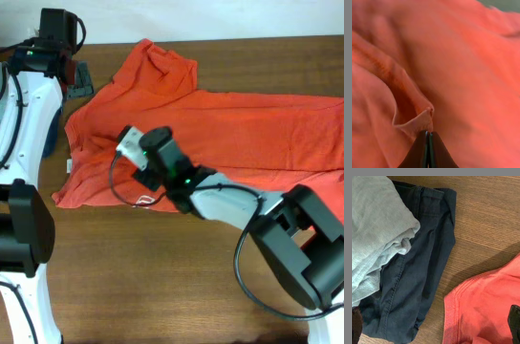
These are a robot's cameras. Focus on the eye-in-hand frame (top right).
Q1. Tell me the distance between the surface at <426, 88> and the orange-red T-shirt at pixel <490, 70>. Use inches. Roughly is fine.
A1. 4 in

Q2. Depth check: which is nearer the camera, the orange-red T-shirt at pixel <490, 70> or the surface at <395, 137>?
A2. the surface at <395, 137>

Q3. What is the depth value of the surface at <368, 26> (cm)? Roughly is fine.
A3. 15 cm

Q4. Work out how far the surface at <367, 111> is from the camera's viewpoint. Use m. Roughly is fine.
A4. 0.12 m

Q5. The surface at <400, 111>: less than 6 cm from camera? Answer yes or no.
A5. no

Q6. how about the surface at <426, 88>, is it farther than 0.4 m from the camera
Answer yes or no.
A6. no

